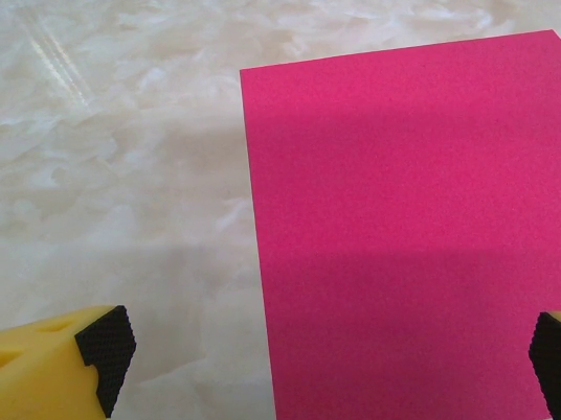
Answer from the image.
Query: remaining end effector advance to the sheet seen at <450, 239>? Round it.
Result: 3 inches
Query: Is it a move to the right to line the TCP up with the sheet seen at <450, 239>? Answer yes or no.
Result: yes
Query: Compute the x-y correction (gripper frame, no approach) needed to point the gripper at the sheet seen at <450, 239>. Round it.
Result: 2 inches right, 1 inch down
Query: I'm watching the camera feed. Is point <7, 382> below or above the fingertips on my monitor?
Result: below
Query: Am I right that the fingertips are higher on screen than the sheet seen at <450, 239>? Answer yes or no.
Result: no
